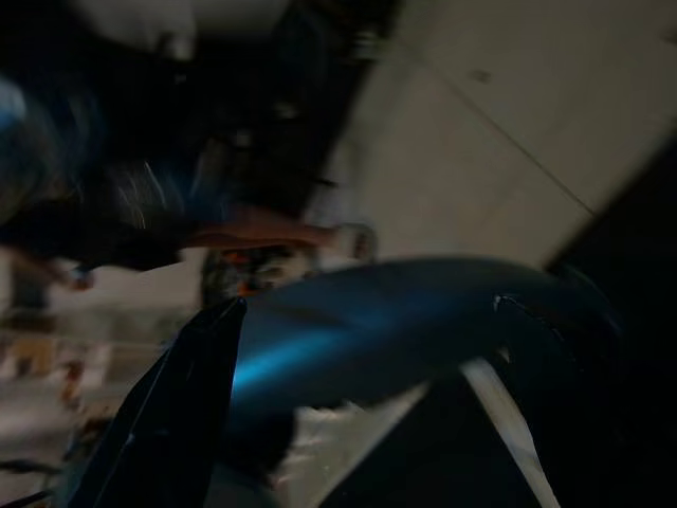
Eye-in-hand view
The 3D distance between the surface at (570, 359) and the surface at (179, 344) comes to 0.078 meters.
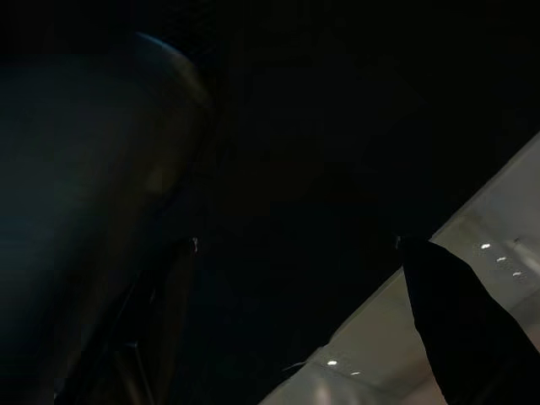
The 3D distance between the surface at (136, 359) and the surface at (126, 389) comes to 0.006 meters.
